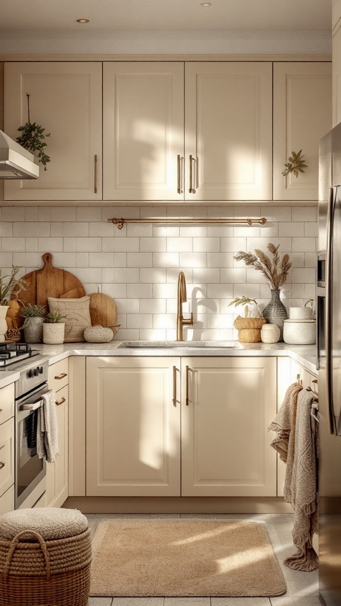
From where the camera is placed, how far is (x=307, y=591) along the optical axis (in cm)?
270

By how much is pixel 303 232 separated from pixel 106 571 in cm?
243

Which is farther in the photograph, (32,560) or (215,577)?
(215,577)

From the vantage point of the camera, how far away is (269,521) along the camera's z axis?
3568 mm

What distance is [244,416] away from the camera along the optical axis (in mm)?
3646

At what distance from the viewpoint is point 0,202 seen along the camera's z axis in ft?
13.0

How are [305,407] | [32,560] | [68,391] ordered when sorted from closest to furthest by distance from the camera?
[32,560], [305,407], [68,391]

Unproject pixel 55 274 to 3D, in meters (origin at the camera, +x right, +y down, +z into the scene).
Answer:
(-0.75, -0.19, 4.22)

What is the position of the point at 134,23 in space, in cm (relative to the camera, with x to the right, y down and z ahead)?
(-21, -166, 382)

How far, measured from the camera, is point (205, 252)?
167 inches

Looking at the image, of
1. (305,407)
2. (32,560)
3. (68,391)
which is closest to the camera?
(32,560)

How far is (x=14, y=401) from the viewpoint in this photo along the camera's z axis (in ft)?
8.61

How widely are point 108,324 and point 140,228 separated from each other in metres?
0.67

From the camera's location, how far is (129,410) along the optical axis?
365 cm

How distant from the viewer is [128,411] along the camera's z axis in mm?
3652

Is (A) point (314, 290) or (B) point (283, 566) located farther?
(A) point (314, 290)

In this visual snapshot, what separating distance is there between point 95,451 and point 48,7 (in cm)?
250

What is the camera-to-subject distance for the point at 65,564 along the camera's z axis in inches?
88.7

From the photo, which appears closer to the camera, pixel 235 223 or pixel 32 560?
pixel 32 560

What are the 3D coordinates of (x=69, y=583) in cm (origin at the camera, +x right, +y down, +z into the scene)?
(-36, 99, 229)

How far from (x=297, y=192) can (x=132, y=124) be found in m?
1.07

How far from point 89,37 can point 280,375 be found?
2335 millimetres

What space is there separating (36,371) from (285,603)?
1430mm
